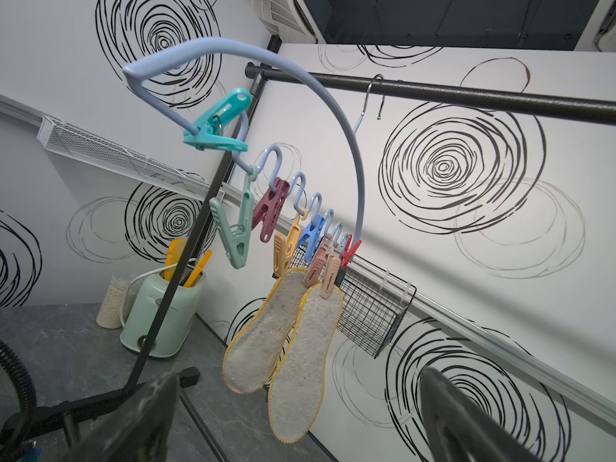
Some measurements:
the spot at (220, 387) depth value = 62.3 cm
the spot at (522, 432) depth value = 50.1 cm
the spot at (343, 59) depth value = 77.8 cm
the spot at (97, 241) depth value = 70.5 cm
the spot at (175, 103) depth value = 73.7 cm
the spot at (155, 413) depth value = 7.8 cm
